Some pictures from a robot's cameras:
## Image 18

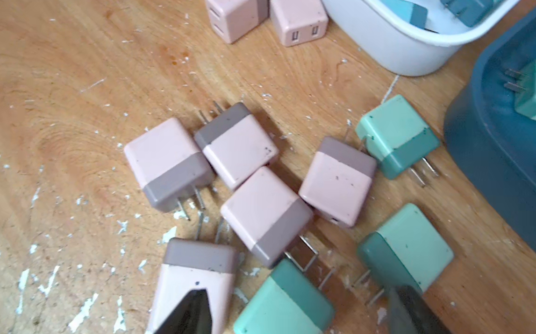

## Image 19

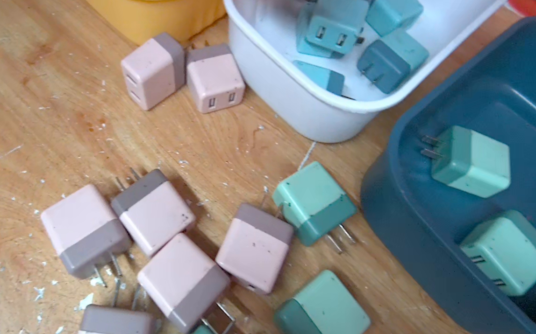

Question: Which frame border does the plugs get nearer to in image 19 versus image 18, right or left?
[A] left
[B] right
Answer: A

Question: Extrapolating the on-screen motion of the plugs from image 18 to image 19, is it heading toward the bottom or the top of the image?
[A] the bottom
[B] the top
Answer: A

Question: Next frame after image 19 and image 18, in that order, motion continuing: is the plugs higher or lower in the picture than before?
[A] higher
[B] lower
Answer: A

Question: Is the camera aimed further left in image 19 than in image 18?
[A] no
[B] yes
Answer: A

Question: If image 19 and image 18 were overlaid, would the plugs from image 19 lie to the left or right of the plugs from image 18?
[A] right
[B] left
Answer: B

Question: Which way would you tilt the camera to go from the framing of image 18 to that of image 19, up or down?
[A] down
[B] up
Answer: B

